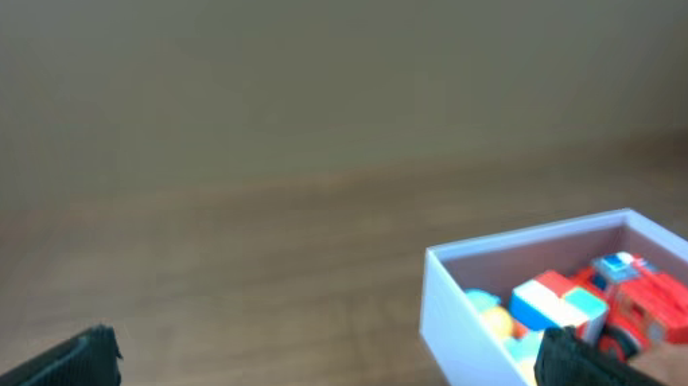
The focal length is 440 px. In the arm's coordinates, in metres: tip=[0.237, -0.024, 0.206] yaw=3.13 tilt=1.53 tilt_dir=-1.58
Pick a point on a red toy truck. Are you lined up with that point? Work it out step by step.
Red toy truck: at (659, 312)
Going straight down, the gripper lands: below the picture
Error right in the picture ≈ 0.221 m
Error up in the picture ≈ 0.157 m
Picture right, in the arm's axes = (cos(yaw), sin(yaw)) = (cos(3.13), sin(3.13)) = (-1.000, 0.012)
Picture up, in the arm's axes = (-sin(yaw), cos(yaw)) = (-0.012, -1.000)
Move = error right × picture right + error up × picture up = 0.221 × (-1.000, 0.012) + 0.157 × (-0.012, -1.000) = (-0.223, -0.154) m
Target = tip + move = (0.237, -0.024) + (-0.223, -0.154) = (0.014, -0.178) m
Length of the move = √((-0.223)² + (-0.154)²) = 0.271 m
Lined up (within 0.02 m)? 0.271 ≥ 0.02, so no
